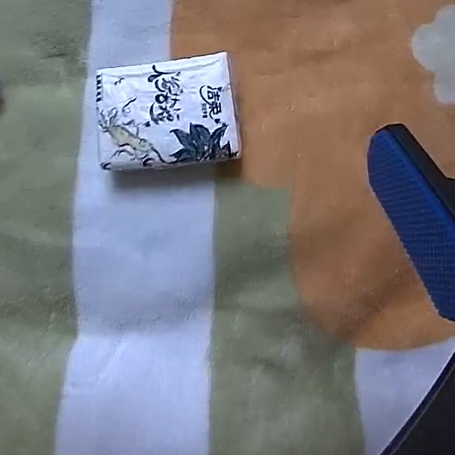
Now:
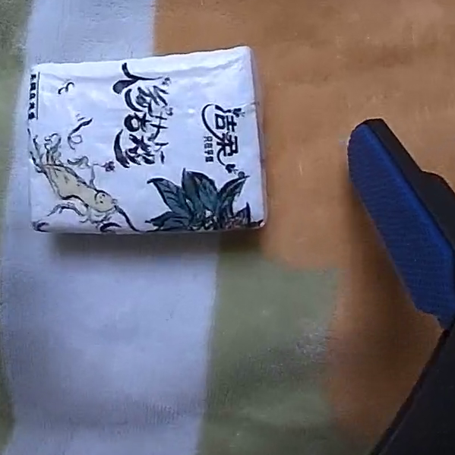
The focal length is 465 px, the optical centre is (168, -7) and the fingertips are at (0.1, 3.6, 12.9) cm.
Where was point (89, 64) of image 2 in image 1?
[132, 67]
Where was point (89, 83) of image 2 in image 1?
[133, 78]
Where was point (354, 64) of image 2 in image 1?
[295, 61]
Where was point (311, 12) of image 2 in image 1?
[268, 30]
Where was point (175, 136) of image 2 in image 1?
[185, 104]
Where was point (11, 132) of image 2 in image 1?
[80, 114]
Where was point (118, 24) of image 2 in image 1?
[148, 43]
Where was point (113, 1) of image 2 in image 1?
[144, 30]
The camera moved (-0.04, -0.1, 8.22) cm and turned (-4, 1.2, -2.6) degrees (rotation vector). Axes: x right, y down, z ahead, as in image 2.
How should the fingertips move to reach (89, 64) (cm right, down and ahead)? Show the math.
Match in image 1: (132, 67)
Lens distortion: small
With the camera's turn undone = (132, 67) rotated by (4, -1.2, 2.6) degrees = (120, 32)
Disparity in y = 32 - 64 = -32 px
Pixels from centre = 32 - (-7) = 39 px
Depth = (focal length * move down - pixels from centre * move ahead) / disparity = (465 * (-0.1) - 39 * 8.22) / (-32) = (-46.5 - 320.58) / (-32) = -367.08 / (-32) = 11.5 cm
Right of the camera = (x - centre x) * depth / focal length = (89 - 168) * 11.5 / 465 = -2.0 cm
Down from the camera = (y - centre y) * depth / focal length = (64 - (-7)) * 11.5 / 465 = 1.8 cm
Offset = (right, down, depth) - fingertips = (-2.0, 1.8, 11.5) - (0.1, 3.6, 12.9) = (-2.1, -1.8, -1.4) cm
Between the fingers? no
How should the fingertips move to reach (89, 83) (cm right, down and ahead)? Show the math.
Match in image 1: (133, 78)
Lens distortion: small
With the camera's turn undone = (133, 78) rotated by (4, -1.2, 2.6) degrees = (121, 43)
Disparity in y = 43 - 83 = -40 px
Pixels from centre = 43 - (-7) = 50 px
Depth = (focal length * move down - pixels from centre * move ahead) / disparity = (465 * (-0.1) - 50 * 8.22) / (-40) = (-46.5 - 411) / (-40) = -457.5 / (-40) = 11.4 cm
Right of the camera = (x - centre x) * depth / focal length = (89 - 168) * 11.4 / 465 = -1.9 cm
Down from the camera = (y - centre y) * depth / focal length = (83 - (-7)) * 11.4 / 465 = 2.2 cm
Offset = (right, down, depth) - fingertips = (-1.9, 2.2, 11.4) - (0.1, 3.6, 12.9) = (-2.0, -1.4, -1.5) cm
Between the fingers? maybe
